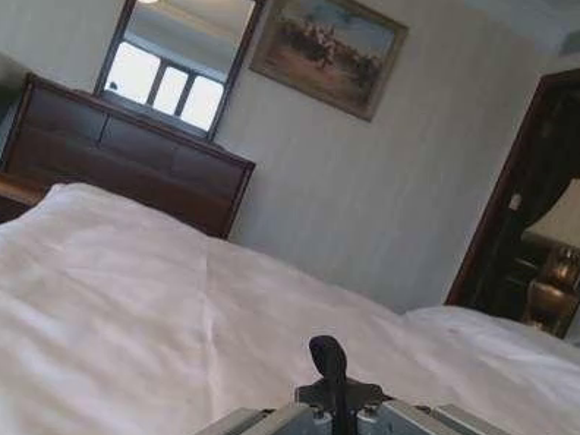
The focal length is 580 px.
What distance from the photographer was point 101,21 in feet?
10.65

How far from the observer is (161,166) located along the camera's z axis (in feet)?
9.56

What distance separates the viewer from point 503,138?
148.52 inches

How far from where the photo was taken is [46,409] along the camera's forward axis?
13.87 inches

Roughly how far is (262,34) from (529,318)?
211.8cm

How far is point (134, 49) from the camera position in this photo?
3.27 metres

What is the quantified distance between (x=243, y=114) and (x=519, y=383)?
8.547 feet

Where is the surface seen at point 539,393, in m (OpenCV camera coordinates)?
(0.491, 0.346, 1.098)

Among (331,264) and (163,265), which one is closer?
(163,265)

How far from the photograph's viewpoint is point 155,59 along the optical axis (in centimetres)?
329.7

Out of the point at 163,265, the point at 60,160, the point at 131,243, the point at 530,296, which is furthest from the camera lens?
the point at 60,160

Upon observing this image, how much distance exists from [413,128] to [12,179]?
2.68 metres

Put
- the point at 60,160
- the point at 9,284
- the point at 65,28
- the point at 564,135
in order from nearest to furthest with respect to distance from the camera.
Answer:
the point at 9,284 → the point at 60,160 → the point at 65,28 → the point at 564,135

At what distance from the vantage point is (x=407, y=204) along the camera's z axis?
369.7cm

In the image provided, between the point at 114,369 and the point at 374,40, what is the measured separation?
11.038 ft

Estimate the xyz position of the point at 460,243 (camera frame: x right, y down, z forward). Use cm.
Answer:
(113.0, 17.9, 379.7)

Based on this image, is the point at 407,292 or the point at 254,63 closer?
the point at 254,63

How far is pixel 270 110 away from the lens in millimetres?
3472

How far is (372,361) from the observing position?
807 mm

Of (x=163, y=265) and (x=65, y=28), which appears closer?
(x=163, y=265)

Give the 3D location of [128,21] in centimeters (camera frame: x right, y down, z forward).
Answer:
(-87.0, -105.2, 322.0)

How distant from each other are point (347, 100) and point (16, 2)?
188.0 centimetres

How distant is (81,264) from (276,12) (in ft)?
9.62
